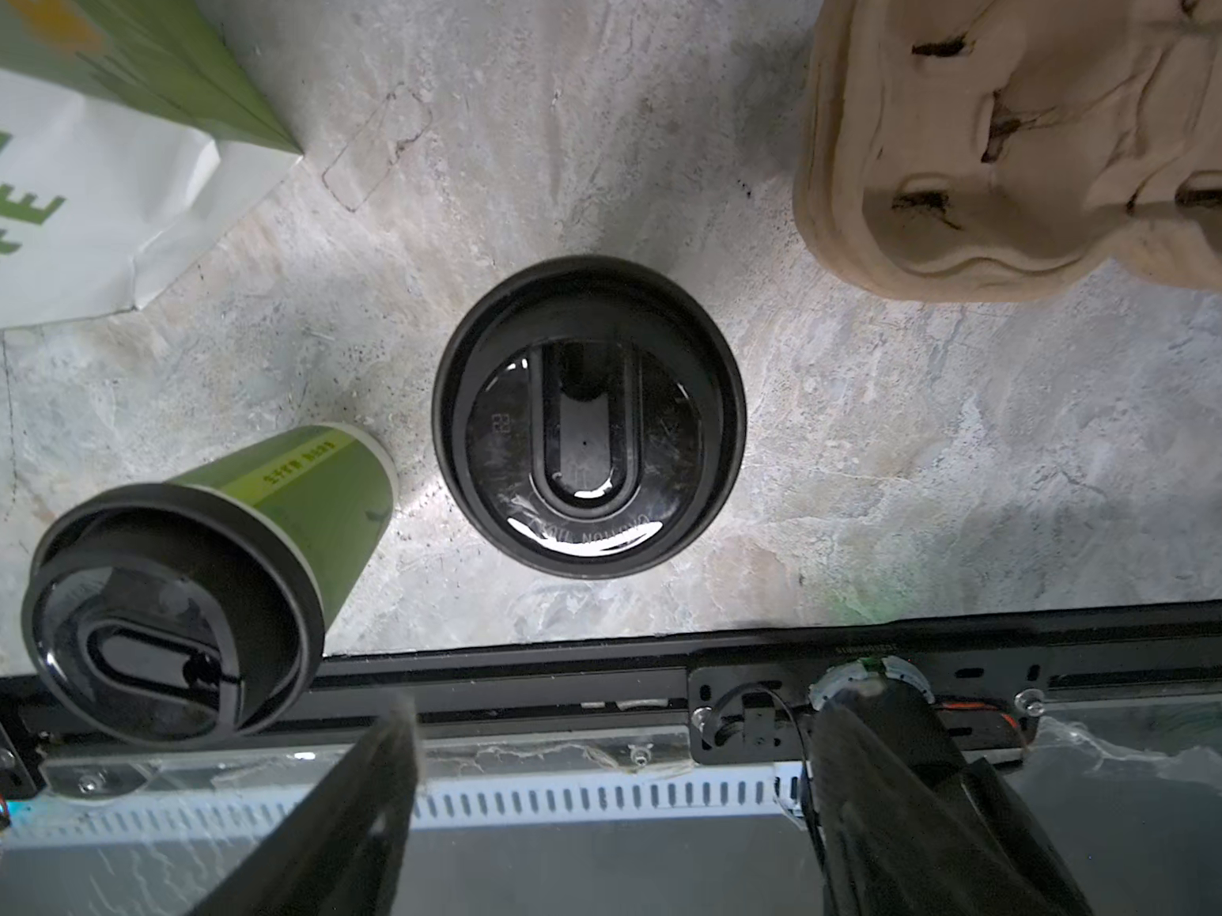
**Of the brown cup carrier at [1053, 119] or the black sip lid at [588, 393], which one would someone be wrong to call the one on the left in this photo?**
the brown cup carrier

**Tap the black sip lid at [588, 393] on its right side, camera view. Does the black sip lid at [588, 393] end up closer or farther, relative to the brown cup carrier at [1053, 119]?**
farther

**Trimming the image from the bottom edge upward, which of the brown cup carrier at [1053, 119] or the black sip lid at [588, 393] stays visible longer?**
the brown cup carrier

**If the screen darkens row by row starting at the bottom, which of the brown cup carrier at [1053, 119] or the black sip lid at [588, 393] goes dark first?**
the black sip lid

